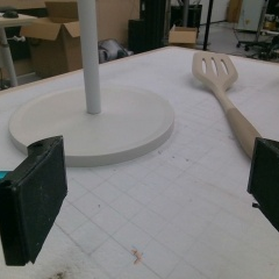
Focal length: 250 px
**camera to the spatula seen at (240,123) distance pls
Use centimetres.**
29.9 centimetres

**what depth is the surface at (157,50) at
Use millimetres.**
691 millimetres

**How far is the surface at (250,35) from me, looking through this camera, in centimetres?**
426.1 centimetres

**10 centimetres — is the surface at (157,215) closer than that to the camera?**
no

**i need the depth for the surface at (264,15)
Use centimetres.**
410.6 centimetres

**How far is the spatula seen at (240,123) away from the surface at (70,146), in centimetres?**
19.5 centimetres

